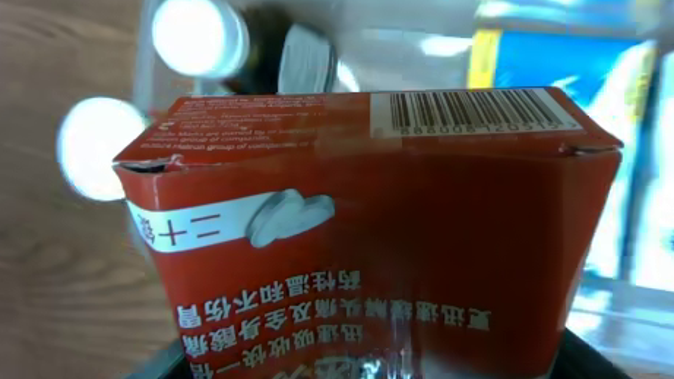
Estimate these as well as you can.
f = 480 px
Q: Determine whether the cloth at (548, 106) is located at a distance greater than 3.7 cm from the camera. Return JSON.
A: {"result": null}
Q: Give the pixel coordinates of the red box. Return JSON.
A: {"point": [364, 242]}
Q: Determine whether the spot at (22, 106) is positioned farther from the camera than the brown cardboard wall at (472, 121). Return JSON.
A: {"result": null}
